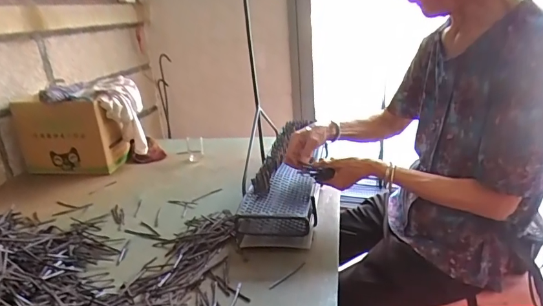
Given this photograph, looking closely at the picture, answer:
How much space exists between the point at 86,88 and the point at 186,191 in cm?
49.9

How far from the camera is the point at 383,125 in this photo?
3.518 ft

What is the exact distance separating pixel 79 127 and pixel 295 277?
3.012 feet

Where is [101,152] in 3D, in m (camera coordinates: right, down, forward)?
(-0.559, -0.002, 1.340)

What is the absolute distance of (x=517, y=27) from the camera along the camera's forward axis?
68.5cm

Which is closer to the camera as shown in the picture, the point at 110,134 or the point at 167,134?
the point at 110,134

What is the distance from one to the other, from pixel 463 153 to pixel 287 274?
1.345 ft

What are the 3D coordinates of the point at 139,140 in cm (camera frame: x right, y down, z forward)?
(-45.0, -4.4, 139.5)

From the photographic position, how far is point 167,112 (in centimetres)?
223.1

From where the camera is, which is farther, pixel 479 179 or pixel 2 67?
pixel 2 67

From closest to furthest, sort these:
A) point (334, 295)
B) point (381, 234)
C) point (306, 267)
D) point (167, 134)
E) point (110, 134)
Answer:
1. point (334, 295)
2. point (306, 267)
3. point (381, 234)
4. point (110, 134)
5. point (167, 134)

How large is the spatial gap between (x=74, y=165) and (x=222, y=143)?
50.5 centimetres

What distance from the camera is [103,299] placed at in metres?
0.70

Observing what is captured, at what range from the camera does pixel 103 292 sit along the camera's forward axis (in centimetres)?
71.0

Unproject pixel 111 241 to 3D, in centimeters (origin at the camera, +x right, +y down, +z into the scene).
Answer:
(-36.5, 20.2, 92.9)

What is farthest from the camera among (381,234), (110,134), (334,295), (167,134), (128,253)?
(167,134)

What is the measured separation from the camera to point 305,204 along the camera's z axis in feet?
2.84

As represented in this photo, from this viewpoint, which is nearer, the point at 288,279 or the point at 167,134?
the point at 288,279

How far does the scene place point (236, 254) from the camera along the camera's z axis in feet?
2.72

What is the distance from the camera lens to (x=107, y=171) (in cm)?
136.5

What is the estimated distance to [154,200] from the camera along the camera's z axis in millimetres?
1094

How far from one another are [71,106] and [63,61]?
0.49 metres

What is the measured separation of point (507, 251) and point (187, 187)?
801mm
